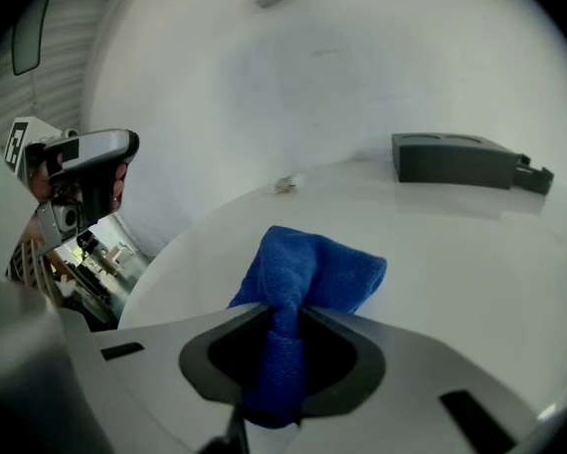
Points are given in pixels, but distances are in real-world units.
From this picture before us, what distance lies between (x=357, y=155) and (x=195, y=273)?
50.0 centimetres

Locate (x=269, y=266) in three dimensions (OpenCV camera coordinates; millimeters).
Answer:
(-12, 32, 118)

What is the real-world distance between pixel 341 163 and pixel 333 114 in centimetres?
14.2

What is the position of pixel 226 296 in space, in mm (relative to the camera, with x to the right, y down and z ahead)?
(-76, 91, 180)

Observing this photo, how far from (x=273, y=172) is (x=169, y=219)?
1074 millimetres

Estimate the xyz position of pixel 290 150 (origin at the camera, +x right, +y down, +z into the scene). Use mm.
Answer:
(24, -243, 453)

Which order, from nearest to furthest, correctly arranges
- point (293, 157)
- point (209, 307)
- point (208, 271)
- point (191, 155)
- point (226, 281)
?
point (209, 307), point (226, 281), point (208, 271), point (293, 157), point (191, 155)

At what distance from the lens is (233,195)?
0.655 metres

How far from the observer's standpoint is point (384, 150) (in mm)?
357

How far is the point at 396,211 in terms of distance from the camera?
0.620 feet

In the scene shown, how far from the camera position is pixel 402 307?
3.98 inches

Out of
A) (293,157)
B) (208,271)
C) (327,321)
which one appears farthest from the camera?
(293,157)

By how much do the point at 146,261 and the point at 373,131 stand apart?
12.082ft

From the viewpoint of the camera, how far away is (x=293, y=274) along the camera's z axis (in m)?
0.112

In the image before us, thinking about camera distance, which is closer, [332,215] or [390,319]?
[390,319]

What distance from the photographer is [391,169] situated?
292 mm

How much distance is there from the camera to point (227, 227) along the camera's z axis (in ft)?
1.090

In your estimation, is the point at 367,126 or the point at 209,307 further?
the point at 367,126

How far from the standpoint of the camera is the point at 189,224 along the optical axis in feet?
3.217

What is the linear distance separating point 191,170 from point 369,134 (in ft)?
2.485

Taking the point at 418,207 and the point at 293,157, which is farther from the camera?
the point at 293,157

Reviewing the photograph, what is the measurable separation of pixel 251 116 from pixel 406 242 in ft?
1.728

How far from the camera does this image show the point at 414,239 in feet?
0.474
